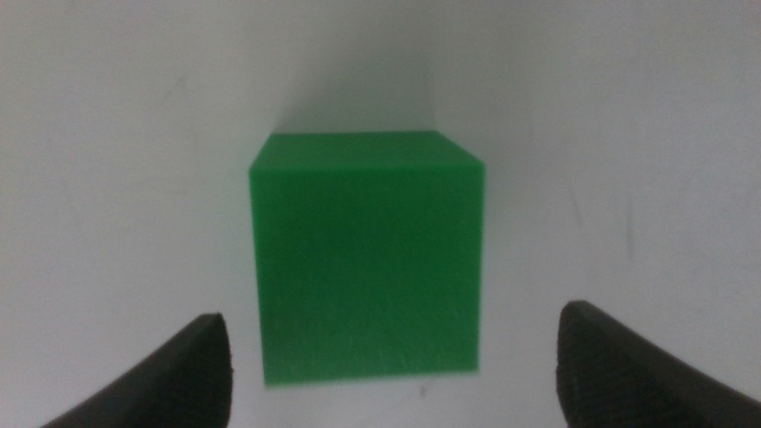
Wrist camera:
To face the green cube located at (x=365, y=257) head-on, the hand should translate 7 millimetres left and 22 millimetres up.
